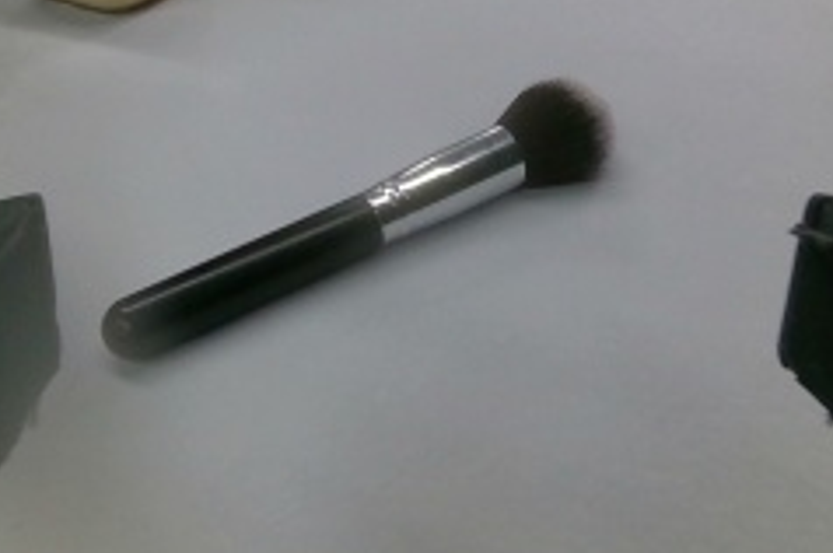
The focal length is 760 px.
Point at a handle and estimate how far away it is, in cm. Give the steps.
Location: (260, 271)
Edge pixels: (105, 342), (377, 221)
Apparent size = √((377 - 105)² + (342 - 221)²) = 298 px
Real size ≈ 8.0 cm
Depth = focal length × real size / apparent size = 760 × 8.0 / 298 = 20.4 cm
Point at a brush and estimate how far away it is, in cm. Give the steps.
Location: (544, 148)
Edge pixels: (106, 316), (602, 116)
Apparent size = √((602 - 106)² + (316 - 116)²) = 535 px
Real size ≈ 15.5 cm
Depth = focal length × real size / apparent size = 760 × 15.5 / 535 = 22.0 cm
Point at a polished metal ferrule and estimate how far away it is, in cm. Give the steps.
Location: (470, 173)
Edge pixels: (435, 157), (460, 211)
Apparent size = √((460 - 435)² + (211 - 157)²) = 60 px
Real size ≈ 1.8 cm
Depth = focal length × real size / apparent size = 760 × 1.8 / 60 = 22.8 cm
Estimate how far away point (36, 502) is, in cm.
17.1
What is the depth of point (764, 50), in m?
0.30
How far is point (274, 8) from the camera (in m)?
0.36
